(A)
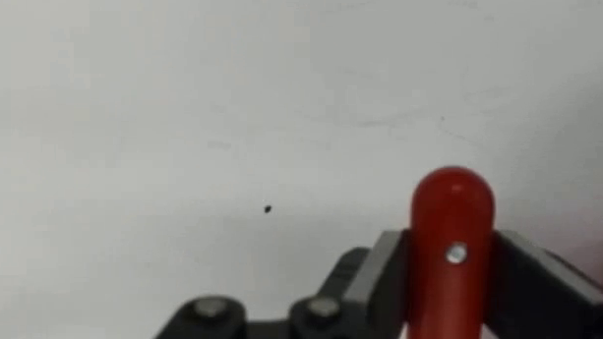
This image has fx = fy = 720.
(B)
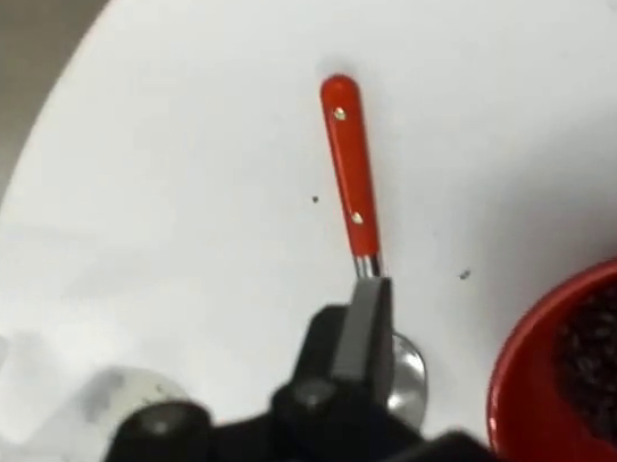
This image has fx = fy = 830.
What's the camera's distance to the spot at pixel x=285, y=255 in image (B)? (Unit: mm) 420 millimeters
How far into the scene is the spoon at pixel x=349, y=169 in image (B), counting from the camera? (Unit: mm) 386 millimeters
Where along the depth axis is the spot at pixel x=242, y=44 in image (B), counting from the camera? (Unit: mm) 384 millimeters
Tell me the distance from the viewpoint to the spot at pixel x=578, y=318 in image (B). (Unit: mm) 380 millimeters
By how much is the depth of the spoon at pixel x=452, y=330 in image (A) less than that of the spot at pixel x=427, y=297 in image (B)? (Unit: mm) 252 millimeters
